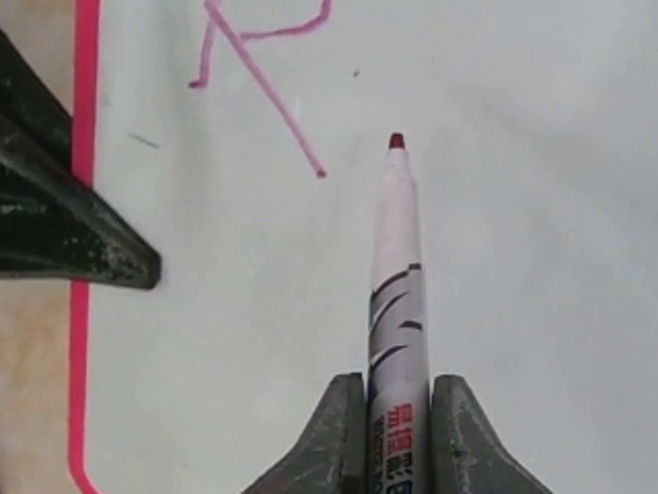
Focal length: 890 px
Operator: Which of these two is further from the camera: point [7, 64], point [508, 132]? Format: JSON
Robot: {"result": "point [7, 64]"}
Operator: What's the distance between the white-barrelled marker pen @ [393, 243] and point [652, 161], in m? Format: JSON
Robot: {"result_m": 0.070}
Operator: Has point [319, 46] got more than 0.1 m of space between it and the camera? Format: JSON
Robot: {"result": true}
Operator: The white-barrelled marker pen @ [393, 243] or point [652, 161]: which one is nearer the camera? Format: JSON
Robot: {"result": "white-barrelled marker pen @ [393, 243]"}
